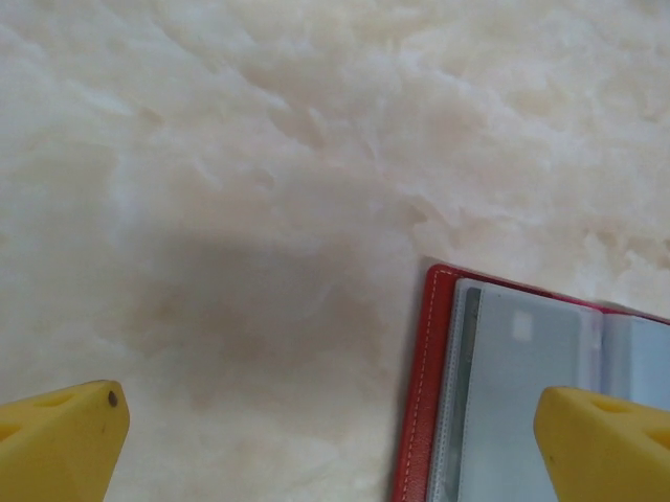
What is the direct line distance between the card holder @ 503,397 and the spot at 439,245 (inches)? Answer in JSON.
Answer: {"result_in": 2.7}
Which sits closer to the camera, the spot at 564,164 or the card holder @ 503,397, in this frame? Answer in JSON.
Answer: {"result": "card holder @ 503,397"}
Guess how far the spot at 444,362 is from the lens. Give it in inches. Answer in JSON.
Answer: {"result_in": 6.4}
Is the spot at 201,400 or the spot at 69,29 the nearer one? Answer in JSON.
Answer: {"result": "spot at 201,400"}
Report the depth value at the spot at 439,245. Give it in inches. Answer in JSON.
Answer: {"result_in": 7.2}
Compare the spot at 53,227 with the spot at 488,168: which one is closer to the camera? Answer in JSON.
Answer: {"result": "spot at 53,227"}
